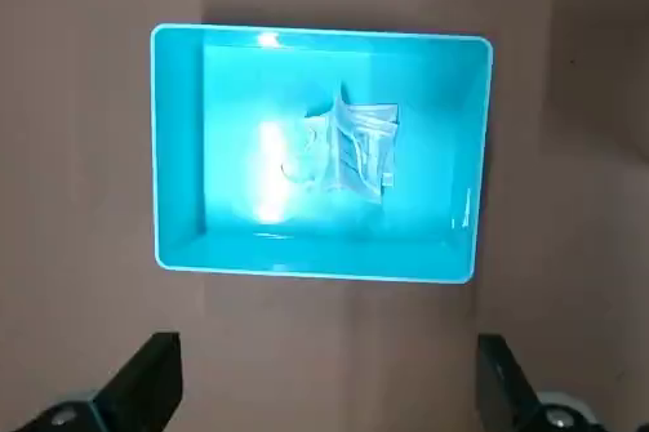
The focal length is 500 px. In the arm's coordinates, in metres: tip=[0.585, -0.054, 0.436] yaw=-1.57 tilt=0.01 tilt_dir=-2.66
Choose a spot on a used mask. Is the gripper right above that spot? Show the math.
Used mask: pixel (345, 146)
Going straight down, the gripper lands at: (354, 174)
Offset right in the picture: about -0.010 m
Offset up in the picture: about 0.031 m
Picture right, in the arm's axes = (cos(yaw), sin(yaw)) = (cos(-1.57), sin(-1.57)) = (0.001, -1.000)
Picture up, in the arm's axes = (-sin(yaw), cos(yaw)) = (1.000, 0.001)
Move = offset right * picture right + offset up * picture up = -0.010 * (0.001, -1.000) + 0.031 * (1.000, 0.001) = (0.031, 0.010) m
Target = tip + move = (0.585, -0.054) + (0.031, 0.010) = (0.616, -0.044) m
Distance to move = sqrt(0.031^2 + 0.010^2) = 0.033 m
Lined up (within 0.02 m)? 0.033 >= 0.02, so no
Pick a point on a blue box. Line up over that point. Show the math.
Blue box: pixel (174, 157)
Going straight down, the gripper lands at: (354, 174)
Offset right in the picture: about -0.186 m
Offset up in the picture: about 0.022 m
Picture right, in the arm's axes = (cos(yaw), sin(yaw)) = (cos(-1.57), sin(-1.57)) = (0.001, -1.000)
Picture up, in the arm's axes = (-sin(yaw), cos(yaw)) = (1.000, 0.001)
Move = offset right * picture right + offset up * picture up = -0.186 * (0.001, -1.000) + 0.022 * (1.000, 0.001) = (0.022, 0.186) m
Target = tip + move = (0.585, -0.054) + (0.022, 0.186) = (0.607, 0.132) m
Distance to move = sqrt(0.022^2 + 0.186^2) = 0.187 m
Lined up before the move (within 0.02 m)? 0.187 >= 0.02, so no
